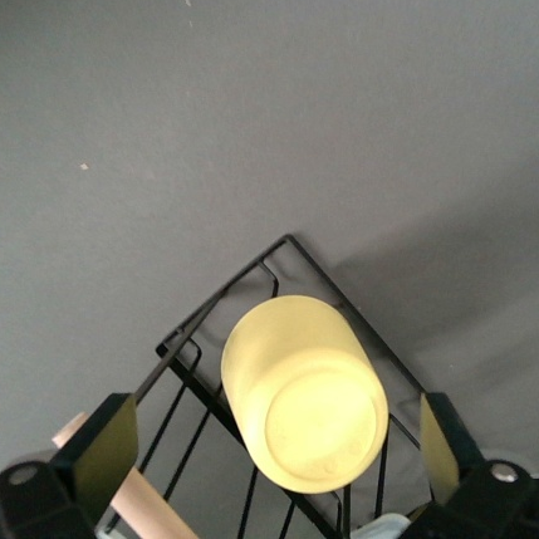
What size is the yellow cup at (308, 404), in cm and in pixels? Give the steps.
Physical size ~ 8.6 cm
Edge pixels: (258, 304), (348, 484)
Size in the image = sqrt((348 - 258)**2 + (484 - 304)**2) = 201 px
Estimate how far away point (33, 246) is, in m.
0.349
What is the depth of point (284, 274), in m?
0.333
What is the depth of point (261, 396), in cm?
17.7
